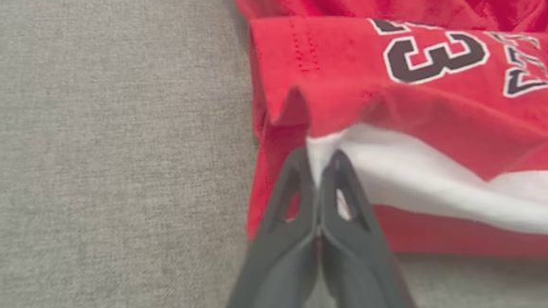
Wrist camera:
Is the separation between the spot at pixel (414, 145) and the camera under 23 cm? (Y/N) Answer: Y
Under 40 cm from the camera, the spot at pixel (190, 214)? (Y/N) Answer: Y
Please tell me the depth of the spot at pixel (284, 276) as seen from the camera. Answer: 7.3 cm
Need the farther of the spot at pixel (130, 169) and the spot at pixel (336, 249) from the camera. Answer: the spot at pixel (130, 169)
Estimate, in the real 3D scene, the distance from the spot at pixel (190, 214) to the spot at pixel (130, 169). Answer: 2.6 cm
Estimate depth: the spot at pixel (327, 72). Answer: 12.6 cm
